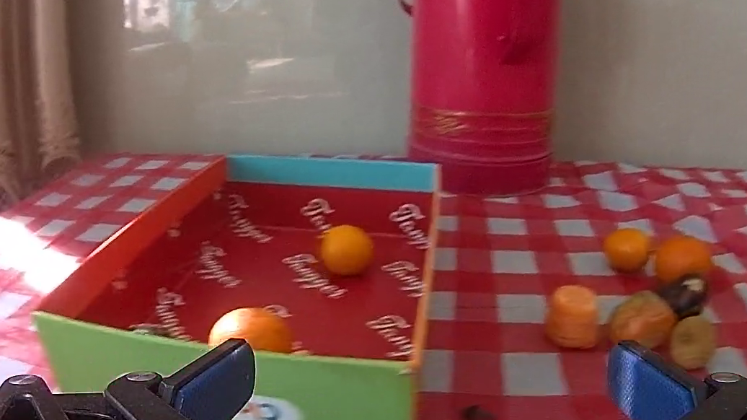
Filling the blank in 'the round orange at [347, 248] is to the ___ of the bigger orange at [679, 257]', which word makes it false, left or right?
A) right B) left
A) right
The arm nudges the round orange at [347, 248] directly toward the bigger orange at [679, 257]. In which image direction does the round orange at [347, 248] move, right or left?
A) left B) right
B) right
